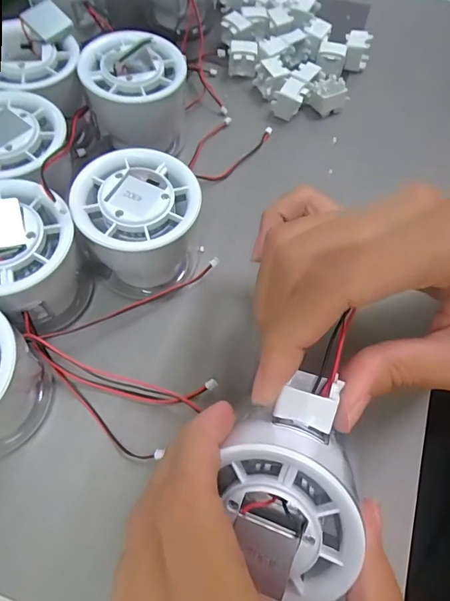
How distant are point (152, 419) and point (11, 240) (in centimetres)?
10.1

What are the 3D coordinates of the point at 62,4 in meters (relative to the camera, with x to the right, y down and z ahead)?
(-0.108, -0.196, 0.274)

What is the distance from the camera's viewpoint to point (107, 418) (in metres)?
0.195

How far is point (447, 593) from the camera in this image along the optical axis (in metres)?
0.315

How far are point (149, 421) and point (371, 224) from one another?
131 millimetres

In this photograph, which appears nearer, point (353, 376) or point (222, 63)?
point (353, 376)

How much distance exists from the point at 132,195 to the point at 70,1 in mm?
184

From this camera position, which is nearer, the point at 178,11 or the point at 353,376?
the point at 353,376

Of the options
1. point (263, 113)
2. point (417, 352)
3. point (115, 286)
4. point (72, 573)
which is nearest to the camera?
point (417, 352)

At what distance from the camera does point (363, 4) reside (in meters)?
0.358

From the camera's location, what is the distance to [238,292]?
0.232 meters

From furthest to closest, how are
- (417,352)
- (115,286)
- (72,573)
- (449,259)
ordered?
1. (115,286)
2. (72,573)
3. (417,352)
4. (449,259)

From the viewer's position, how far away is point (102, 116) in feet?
0.757

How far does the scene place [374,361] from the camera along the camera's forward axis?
0.141 meters

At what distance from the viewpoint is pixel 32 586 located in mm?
164

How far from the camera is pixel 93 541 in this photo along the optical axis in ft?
0.568

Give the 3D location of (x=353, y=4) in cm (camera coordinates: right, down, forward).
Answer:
(11.1, -25.6, 35.9)

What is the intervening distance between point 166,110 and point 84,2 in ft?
0.409

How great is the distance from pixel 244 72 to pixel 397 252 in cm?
23.9

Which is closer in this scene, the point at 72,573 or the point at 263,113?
the point at 72,573

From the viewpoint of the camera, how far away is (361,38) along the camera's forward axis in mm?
310

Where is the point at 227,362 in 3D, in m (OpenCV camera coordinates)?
(0.002, 0.032, 0.211)

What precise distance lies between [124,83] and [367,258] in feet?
0.558
